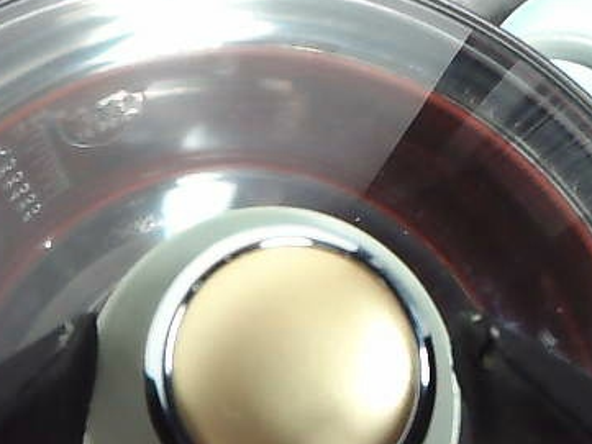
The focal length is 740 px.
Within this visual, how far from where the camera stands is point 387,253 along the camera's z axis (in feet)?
0.440

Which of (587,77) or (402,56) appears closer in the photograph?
(402,56)

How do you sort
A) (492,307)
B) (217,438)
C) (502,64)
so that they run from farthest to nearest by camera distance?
(492,307), (502,64), (217,438)

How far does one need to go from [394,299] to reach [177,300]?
0.036 meters

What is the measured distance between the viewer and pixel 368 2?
0.684 ft

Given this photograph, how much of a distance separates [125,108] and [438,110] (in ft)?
0.298

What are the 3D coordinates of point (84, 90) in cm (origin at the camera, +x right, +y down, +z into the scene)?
(-6.0, -3.7, 20.8)

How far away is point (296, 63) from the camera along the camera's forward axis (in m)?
0.214

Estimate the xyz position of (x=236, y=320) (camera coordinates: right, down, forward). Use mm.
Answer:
(-9, 16, 120)

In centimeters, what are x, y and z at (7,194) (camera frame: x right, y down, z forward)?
(-8.2, -0.8, 21.0)

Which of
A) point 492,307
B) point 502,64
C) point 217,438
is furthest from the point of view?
point 492,307

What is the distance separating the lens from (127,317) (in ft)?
0.465

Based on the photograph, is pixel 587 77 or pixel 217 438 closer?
pixel 217 438

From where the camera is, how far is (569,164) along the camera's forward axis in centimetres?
20.6

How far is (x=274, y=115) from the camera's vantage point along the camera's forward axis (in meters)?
0.222

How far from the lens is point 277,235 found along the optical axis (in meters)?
0.128

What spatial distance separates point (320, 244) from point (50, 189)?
119 mm

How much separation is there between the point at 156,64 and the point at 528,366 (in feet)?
0.466

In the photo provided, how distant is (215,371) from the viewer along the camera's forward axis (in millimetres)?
118

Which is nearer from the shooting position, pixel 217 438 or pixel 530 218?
pixel 217 438

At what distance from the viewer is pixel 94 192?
0.736ft

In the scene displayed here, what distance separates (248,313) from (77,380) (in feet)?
0.100
